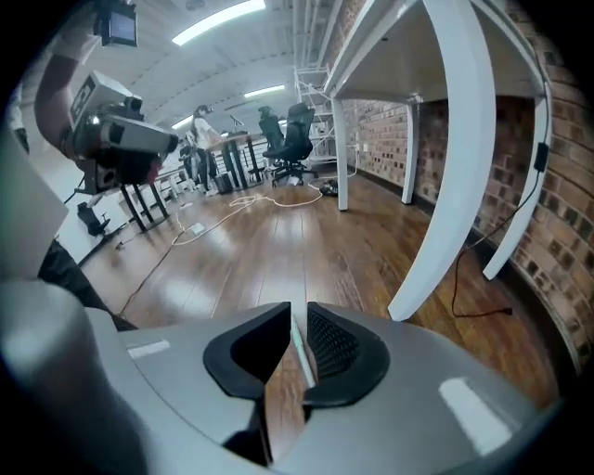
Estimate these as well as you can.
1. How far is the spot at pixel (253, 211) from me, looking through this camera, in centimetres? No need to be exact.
Looks like 109 cm.
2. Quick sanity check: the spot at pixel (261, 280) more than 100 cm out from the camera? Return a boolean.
False
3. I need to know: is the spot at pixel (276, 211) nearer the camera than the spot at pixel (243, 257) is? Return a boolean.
False
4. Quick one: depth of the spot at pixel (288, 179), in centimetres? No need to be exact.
Maybe 182 cm.
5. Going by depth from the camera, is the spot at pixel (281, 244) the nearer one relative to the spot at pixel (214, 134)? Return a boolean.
True
